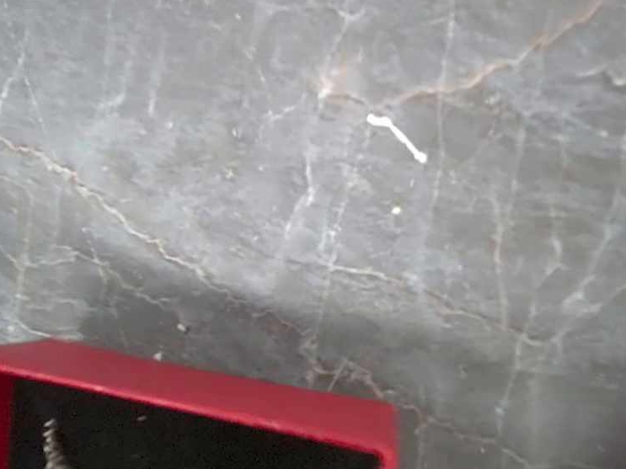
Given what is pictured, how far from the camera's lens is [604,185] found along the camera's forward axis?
118 mm

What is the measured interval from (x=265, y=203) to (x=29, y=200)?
0.194ft

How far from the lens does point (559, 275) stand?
0.118 meters

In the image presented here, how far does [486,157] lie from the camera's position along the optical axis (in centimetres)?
12.4

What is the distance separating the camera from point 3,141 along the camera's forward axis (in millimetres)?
145

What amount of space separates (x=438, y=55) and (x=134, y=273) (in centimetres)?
8.2

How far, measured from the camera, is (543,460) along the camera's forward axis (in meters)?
0.114

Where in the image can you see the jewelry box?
(152, 370)

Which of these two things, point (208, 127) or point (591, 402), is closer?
point (591, 402)

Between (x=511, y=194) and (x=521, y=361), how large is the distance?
1.31 inches

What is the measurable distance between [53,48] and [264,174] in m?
0.059

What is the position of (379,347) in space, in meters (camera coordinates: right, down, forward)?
(0.015, 0.024, 0.123)

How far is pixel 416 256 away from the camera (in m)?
0.124

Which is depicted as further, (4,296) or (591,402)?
(4,296)

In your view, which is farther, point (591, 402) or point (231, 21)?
point (231, 21)

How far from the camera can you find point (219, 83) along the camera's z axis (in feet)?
0.449

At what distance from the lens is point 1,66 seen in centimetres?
14.8

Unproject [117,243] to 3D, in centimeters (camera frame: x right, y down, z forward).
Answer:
(-4.6, 0.3, 13.7)
